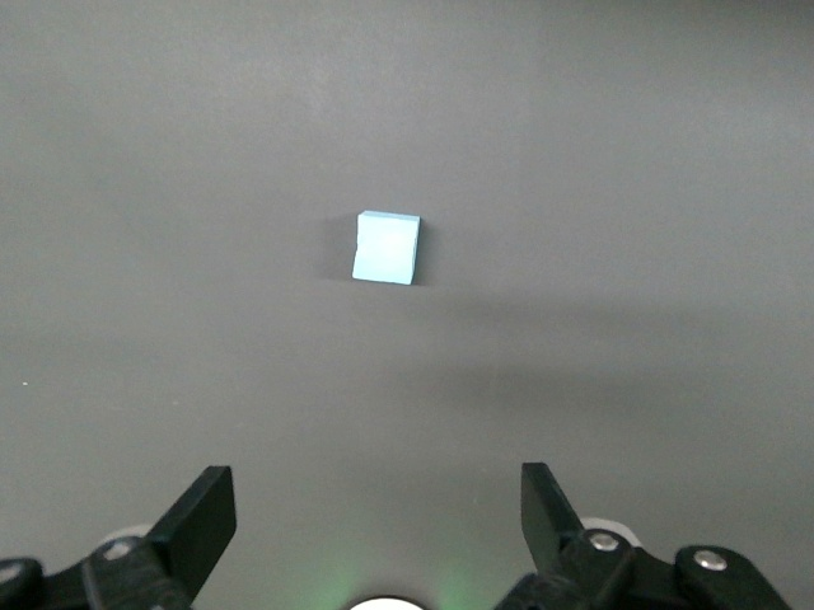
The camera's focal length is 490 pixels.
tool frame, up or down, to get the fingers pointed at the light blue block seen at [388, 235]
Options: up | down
up
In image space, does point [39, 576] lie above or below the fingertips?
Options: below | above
below
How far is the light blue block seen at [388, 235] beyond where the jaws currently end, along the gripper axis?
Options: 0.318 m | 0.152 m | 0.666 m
0.318 m
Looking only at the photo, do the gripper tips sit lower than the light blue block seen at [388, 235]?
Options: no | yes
yes
